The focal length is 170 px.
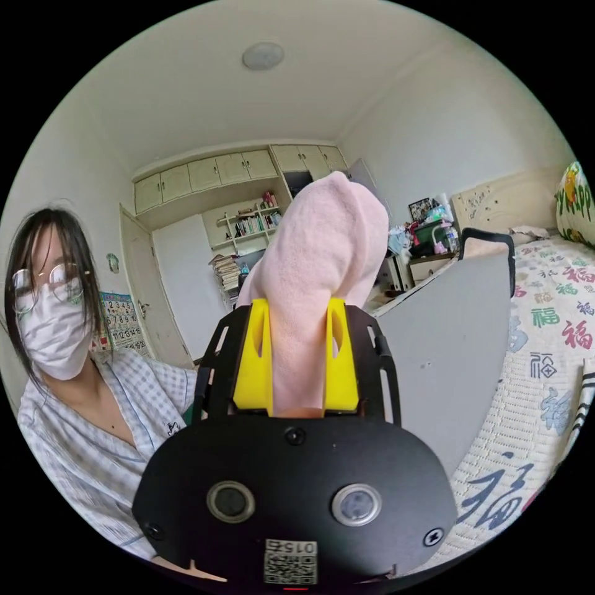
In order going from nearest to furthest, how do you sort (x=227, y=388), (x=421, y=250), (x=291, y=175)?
1. (x=227, y=388)
2. (x=421, y=250)
3. (x=291, y=175)

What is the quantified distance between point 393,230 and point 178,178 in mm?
3006

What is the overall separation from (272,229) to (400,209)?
2006 mm

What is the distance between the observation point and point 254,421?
47mm

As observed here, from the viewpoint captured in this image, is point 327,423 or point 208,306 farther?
point 208,306

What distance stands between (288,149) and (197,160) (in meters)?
1.432

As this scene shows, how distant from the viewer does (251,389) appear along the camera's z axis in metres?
0.063

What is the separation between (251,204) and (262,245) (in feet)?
2.582

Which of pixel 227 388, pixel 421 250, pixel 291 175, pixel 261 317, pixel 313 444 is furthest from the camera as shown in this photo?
pixel 291 175

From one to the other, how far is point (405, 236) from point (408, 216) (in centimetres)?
52.9

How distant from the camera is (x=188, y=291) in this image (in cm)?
244.4

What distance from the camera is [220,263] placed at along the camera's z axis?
6.645 feet

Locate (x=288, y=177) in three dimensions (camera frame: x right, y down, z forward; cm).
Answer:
(-15.8, -189.4, 231.8)

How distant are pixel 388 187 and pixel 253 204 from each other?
7.263ft

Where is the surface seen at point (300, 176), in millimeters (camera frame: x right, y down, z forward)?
(35, -1945, 2367)

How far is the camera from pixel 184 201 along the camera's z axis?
1920 millimetres

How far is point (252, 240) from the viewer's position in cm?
265.5

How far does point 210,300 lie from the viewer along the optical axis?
2.548 m

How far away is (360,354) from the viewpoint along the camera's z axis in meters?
0.076

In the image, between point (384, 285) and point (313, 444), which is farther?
point (384, 285)

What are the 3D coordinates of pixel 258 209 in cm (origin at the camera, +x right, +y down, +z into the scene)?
(-66.4, -147.4, 259.4)

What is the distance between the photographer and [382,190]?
7.280 ft

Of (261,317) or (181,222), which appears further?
(181,222)
